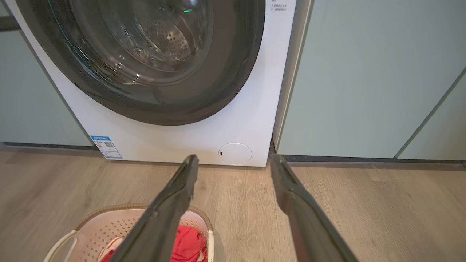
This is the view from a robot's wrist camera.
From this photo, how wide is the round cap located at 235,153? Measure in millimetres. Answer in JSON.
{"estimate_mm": 110}
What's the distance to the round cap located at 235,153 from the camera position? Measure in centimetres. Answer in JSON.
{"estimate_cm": 61.1}
